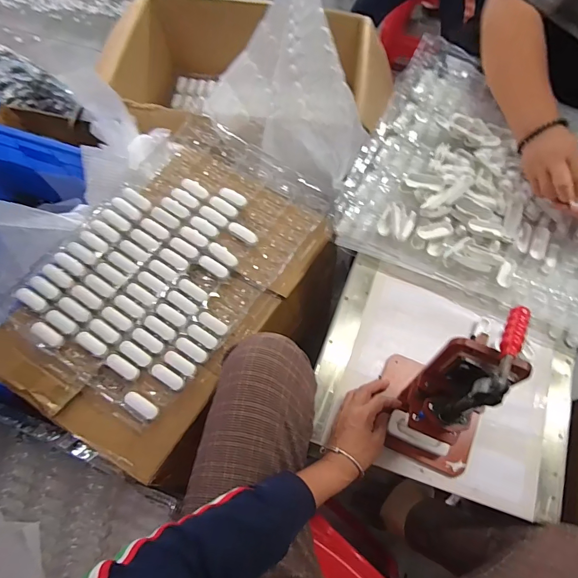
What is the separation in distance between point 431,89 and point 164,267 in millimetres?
600

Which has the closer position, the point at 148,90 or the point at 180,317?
the point at 180,317

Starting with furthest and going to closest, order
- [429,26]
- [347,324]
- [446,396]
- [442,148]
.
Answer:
1. [429,26]
2. [442,148]
3. [347,324]
4. [446,396]

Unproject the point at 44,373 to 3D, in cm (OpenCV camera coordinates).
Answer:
(-41.8, 15.1, 69.5)

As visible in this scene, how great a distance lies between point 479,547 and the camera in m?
0.50

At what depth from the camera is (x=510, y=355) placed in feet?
1.02

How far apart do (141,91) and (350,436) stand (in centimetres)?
115.7

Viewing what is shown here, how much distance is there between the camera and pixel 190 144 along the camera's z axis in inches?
36.17

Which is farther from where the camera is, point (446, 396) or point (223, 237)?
point (223, 237)

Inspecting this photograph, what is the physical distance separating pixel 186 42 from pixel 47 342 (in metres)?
1.08

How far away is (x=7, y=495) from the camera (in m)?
0.69

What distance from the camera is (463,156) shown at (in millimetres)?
687

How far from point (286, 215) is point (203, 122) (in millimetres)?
297

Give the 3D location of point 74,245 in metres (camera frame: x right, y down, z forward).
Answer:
(-0.414, -0.079, 0.812)

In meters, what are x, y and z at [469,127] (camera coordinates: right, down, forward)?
(0.325, -0.284, 0.686)

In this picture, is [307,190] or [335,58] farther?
[307,190]

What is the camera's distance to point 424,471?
510 millimetres

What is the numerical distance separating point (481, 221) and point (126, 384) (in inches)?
26.47

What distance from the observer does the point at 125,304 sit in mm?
753

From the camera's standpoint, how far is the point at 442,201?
63.6cm

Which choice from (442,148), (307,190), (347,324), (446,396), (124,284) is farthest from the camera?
(307,190)

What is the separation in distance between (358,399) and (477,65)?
64.9 cm

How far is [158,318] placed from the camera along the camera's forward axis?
0.74m
